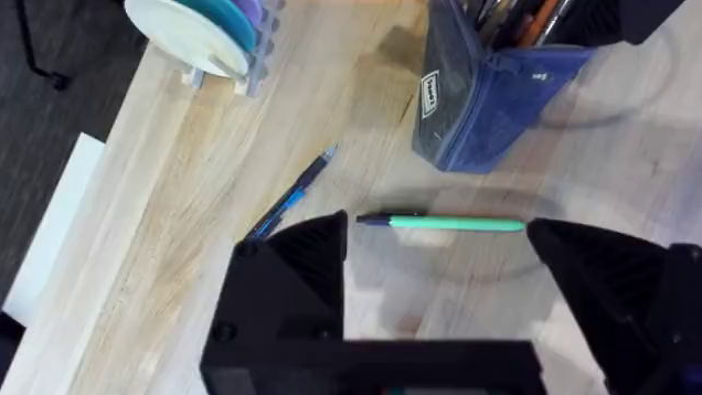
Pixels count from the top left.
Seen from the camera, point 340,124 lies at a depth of 40 cm.
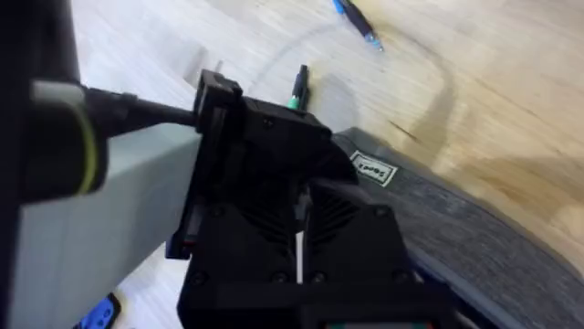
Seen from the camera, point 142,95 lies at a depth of 43 cm.
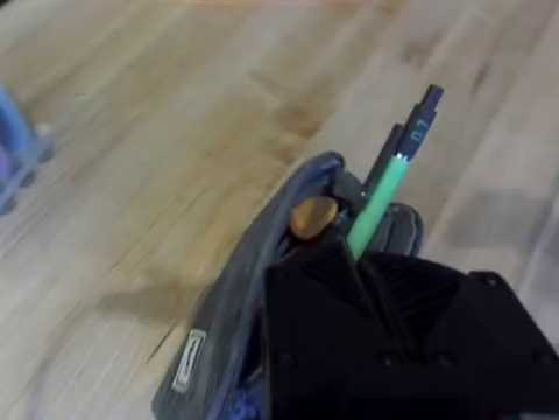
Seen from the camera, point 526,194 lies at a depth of 40 cm.
